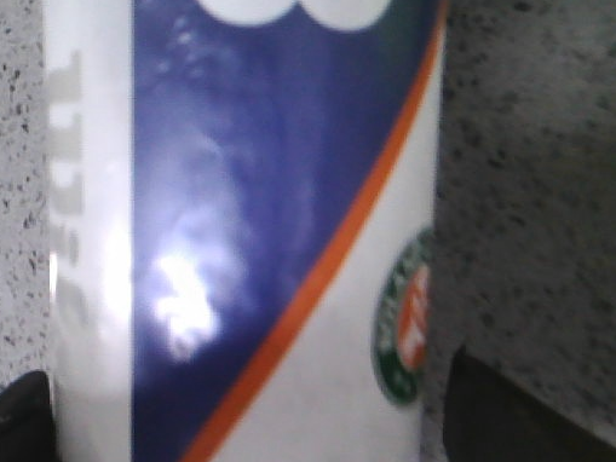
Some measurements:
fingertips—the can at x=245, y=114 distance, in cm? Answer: 6.5
